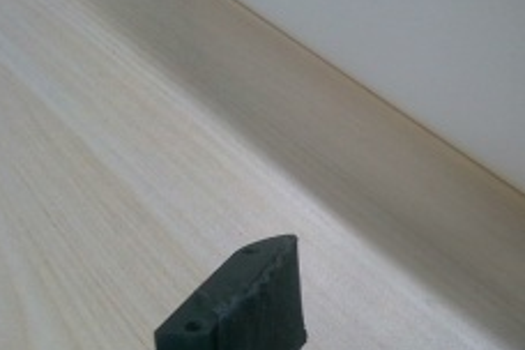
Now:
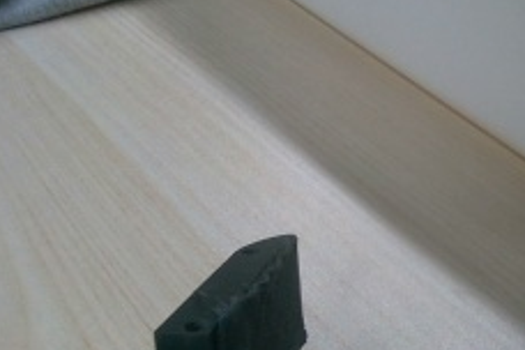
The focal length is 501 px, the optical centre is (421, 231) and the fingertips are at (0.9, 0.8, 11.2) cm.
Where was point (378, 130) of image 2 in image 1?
[356, 149]
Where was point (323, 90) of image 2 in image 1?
[304, 113]
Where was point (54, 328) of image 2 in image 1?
[51, 342]
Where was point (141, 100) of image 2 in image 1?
[133, 126]
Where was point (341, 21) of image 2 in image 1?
[320, 47]
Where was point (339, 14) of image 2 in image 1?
[317, 41]
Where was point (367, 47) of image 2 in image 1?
[344, 71]
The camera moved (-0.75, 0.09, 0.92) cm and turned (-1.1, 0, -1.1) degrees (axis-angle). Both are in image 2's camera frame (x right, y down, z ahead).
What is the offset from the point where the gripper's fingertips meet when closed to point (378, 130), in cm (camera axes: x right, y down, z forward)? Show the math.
Same point in image 1: (356, 149)
Lens distortion: small
Without the rotation = (356, 149) rotated by (1.1, 0, 1.1) degrees = (357, 138)
Disparity in x = 357 − 378 = -21 px
Pixels from centre = 357 − 421 = -64 px
Depth = (focal length × move right − pixels from centre × move ahead) / disparity = (501 × (-0.75) − (-64) × 0.92) / (-21) = (-375.75 − (-58.88)) / (-21) = -316.87 / (-21) = 15.1 cm
Right of the camera = (x − centre x) × depth / focal length = (378 − 421) × 15.1 / 501 = -1.3 cm
Down from the camera = (y − centre y) × depth / focal length = (130 − 231) × 15.1 / 501 = -3.0 cm
Offset = (right, down, depth) − fingertips = (-1.3, -3.0, 15.1) − (0.9, 0.8, 11.2) = (-2.2, -3.8, 3.9) cm
If I closed now, would that point be between the fingertips? no
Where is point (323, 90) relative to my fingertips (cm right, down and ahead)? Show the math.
Same point in image 1: (304, 113)
Lens distortion: small
Without the rotation = (304, 113) rotated by (1.1, 0, 1.1) degrees = (306, 101)
Disparity in x = 306 − 323 = -17 px
Pixels from centre = 306 − 421 = -115 px
Depth = (focal length × move right − pixels from centre × move ahead) / disparity = (501 × (-0.75) − (-115) × 0.92) / (-17) = (-375.75 − (-105.8)) / (-17) = -269.95 / (-17) = 15.9 cm
Right of the camera = (x − centre x) × depth / focal length = (323 − 421) × 15.9 / 501 = -3.1 cm
Down from the camera = (y − centre y) × depth / focal length = (90 − 231) × 15.9 / 501 = -4.5 cm
Offset = (right, down, depth) − fingertips = (-3.1, -4.5, 15.9) − (0.9, 0.8, 11.2) = (-4.0, -5.3, 4.7) cm
If I closed now, would that point be between the fingertips? no
